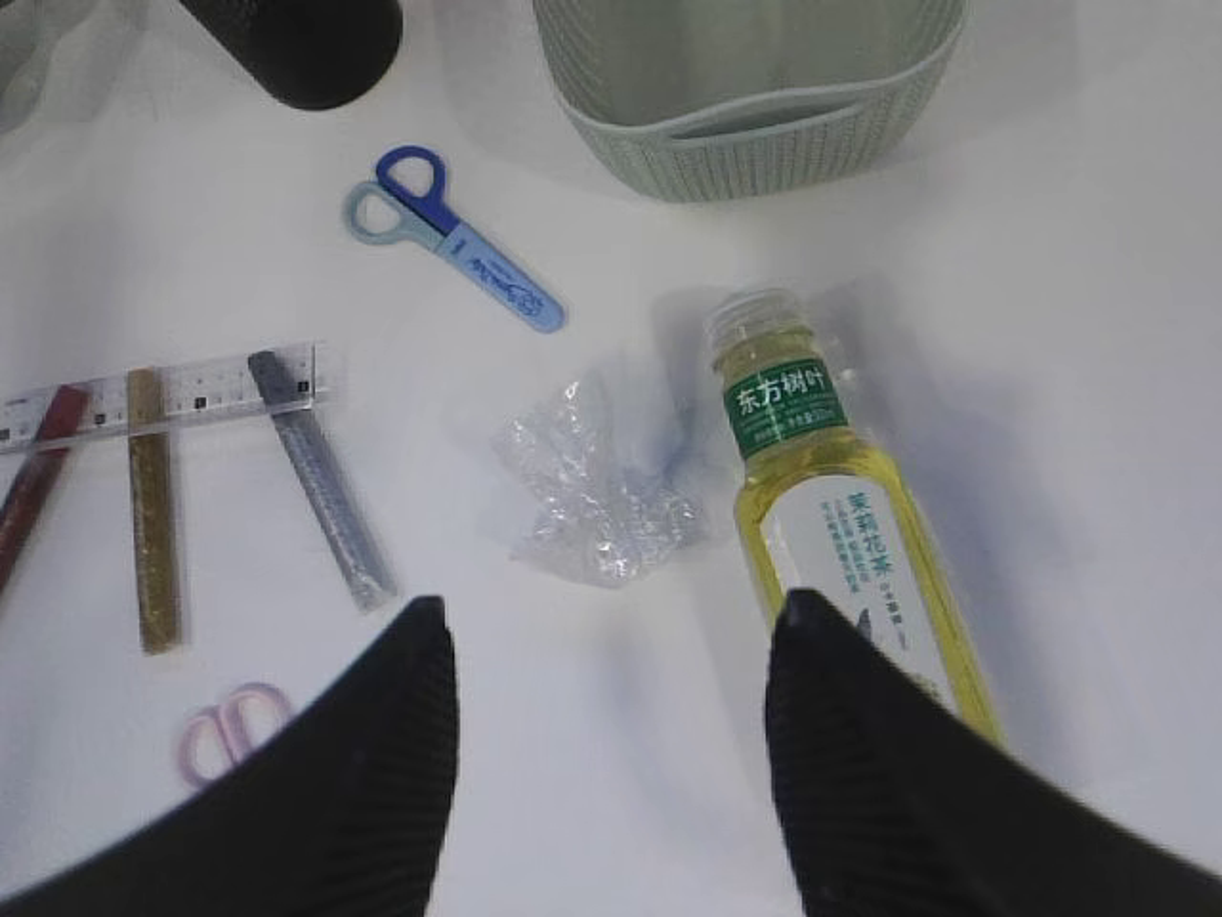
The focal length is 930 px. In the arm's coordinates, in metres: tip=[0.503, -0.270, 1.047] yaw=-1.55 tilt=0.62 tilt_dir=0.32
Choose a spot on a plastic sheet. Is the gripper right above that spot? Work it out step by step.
Plastic sheet: pixel (596, 501)
Spot straight below the gripper: (729, 591)
Gap right in the image ≈ -0.053 m
Gap up in the image ≈ 0.037 m
Image right, in the arm's axes = (cos(yaw), sin(yaw)) = (cos(-1.55), sin(-1.55)) = (0.021, -1.000)
Image up, in the arm's axes = (-sin(yaw), cos(yaw)) = (1.000, 0.021)
Move = gap right * image right + gap up * image up = -0.053 * (0.021, -1.000) + 0.037 * (1.000, 0.021) = (0.036, 0.054) m
New position = tip + move = (0.503, -0.270) + (0.036, 0.054) = (0.539, -0.216) m
Length of the move = sqrt(0.036^2 + 0.054^2) = 0.065 m
Lined up (within 0.02 m)? 0.065 >= 0.02, so no
